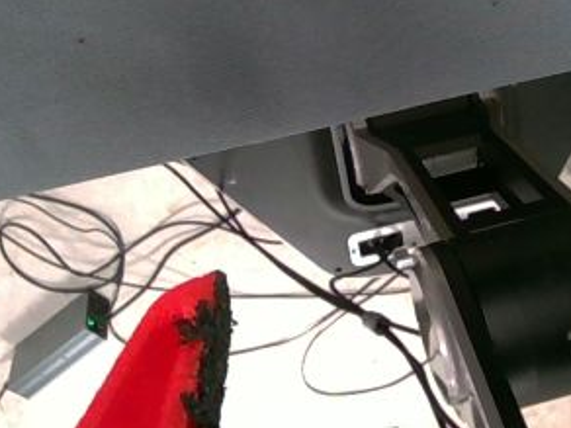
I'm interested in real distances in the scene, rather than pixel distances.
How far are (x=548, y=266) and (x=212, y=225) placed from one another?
2.953 feet

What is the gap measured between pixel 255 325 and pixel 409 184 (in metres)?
0.86

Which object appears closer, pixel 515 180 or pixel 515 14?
pixel 515 14

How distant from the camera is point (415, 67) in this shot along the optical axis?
200mm

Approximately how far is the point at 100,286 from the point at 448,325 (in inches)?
39.79

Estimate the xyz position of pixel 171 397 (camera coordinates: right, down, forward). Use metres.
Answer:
(-0.011, 0.018, 0.077)

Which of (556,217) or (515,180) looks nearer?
(556,217)

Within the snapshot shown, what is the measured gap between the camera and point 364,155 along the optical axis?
2.711ft

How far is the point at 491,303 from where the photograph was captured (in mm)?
476

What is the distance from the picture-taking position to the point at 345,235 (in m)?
0.97

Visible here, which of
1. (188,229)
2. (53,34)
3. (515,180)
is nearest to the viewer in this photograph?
(53,34)

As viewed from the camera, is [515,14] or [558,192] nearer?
[515,14]

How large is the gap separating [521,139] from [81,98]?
810 mm

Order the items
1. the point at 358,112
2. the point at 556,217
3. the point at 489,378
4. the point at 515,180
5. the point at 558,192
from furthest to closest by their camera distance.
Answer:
the point at 515,180, the point at 558,192, the point at 556,217, the point at 489,378, the point at 358,112

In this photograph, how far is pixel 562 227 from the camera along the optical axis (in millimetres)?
498

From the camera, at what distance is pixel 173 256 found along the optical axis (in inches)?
53.72

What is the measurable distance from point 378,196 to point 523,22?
731mm

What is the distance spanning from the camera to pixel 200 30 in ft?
0.60

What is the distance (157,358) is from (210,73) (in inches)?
4.94

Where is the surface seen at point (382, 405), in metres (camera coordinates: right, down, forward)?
(0.213, 0.415, 1.706)

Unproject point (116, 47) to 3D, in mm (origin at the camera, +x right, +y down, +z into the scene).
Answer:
(-41, -40, 184)

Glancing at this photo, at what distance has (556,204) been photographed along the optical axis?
572 mm

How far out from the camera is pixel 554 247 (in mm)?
489
